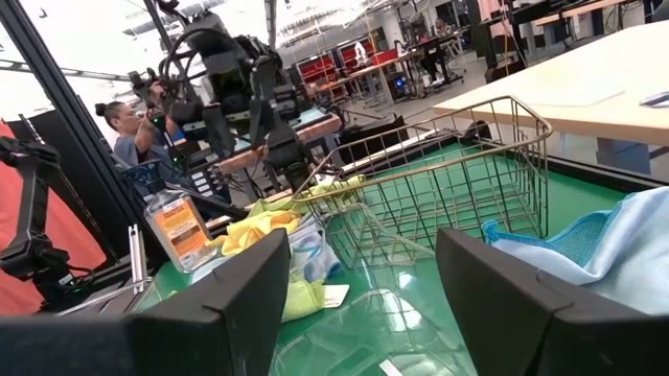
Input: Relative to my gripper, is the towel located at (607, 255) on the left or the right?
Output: Looks like right.
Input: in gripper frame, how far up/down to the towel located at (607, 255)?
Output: Shift 8.7 centimeters down.
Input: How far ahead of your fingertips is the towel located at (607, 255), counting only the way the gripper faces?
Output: 13.6 centimeters along the approach axis.
